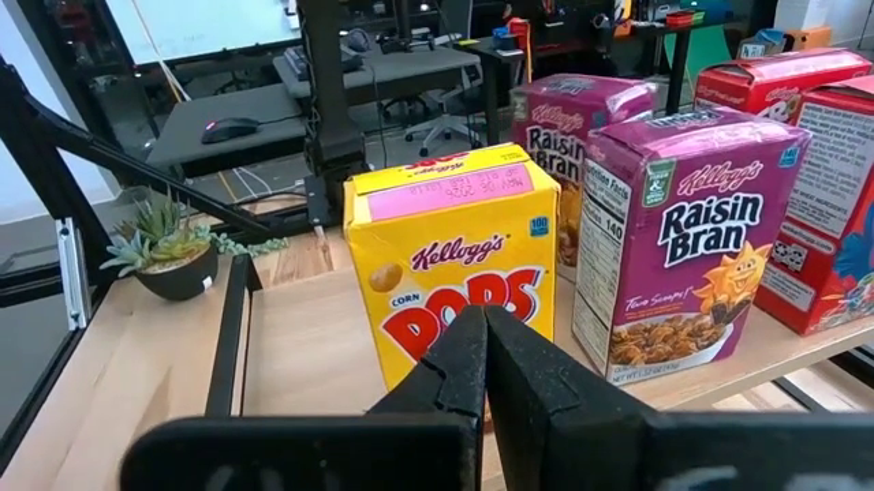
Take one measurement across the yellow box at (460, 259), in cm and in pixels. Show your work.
Actual size ≈ 7.2 cm
Endpoints: (359, 286), (556, 234)
Apparent size = √((556 − 359)² + (286 − 234)²) = 204 px
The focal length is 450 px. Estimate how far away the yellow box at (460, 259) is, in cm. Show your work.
Distance = focal length × actual size / apparent size = 450 × 7.2 / 204 = 15.9 cm
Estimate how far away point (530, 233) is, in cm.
15.7
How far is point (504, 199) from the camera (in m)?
0.15
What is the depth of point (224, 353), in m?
0.23
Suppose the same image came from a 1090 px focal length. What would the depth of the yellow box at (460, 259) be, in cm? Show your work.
Distance = focal length × actual size / apparent size = 1090 × 7.2 / 204 = 38.5 cm
